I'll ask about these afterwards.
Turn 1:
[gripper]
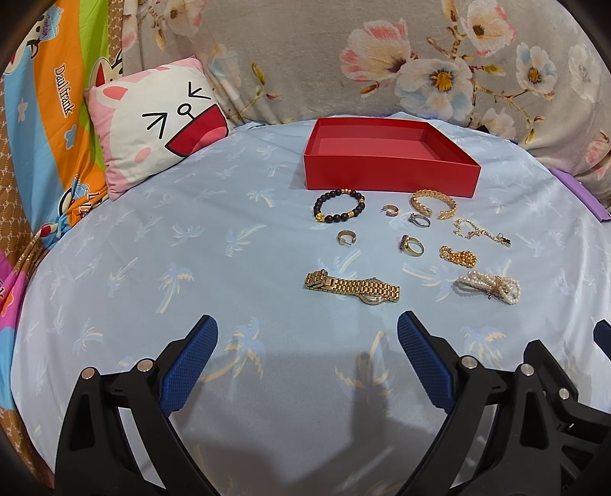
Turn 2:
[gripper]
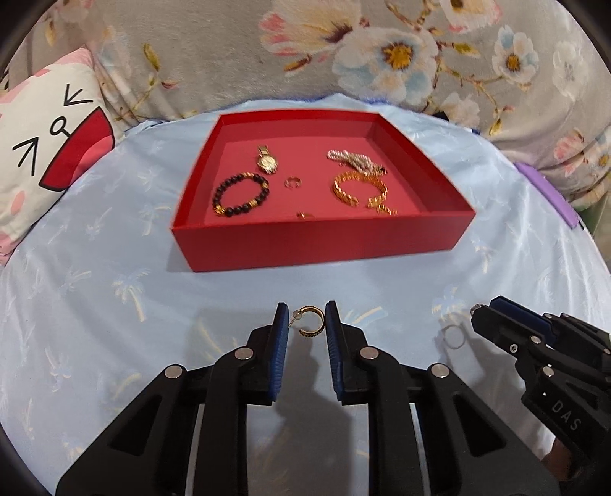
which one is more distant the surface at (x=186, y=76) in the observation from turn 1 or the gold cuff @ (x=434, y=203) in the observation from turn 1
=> The surface at (x=186, y=76) in the observation from turn 1
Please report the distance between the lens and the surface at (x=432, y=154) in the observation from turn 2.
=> Roughly 32.9 cm
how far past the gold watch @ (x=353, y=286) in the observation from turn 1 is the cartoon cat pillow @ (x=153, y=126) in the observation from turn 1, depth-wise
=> Roughly 21.7 cm
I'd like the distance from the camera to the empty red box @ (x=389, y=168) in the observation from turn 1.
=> Roughly 26.4 cm
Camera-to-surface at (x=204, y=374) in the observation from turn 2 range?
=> Roughly 7.1 cm
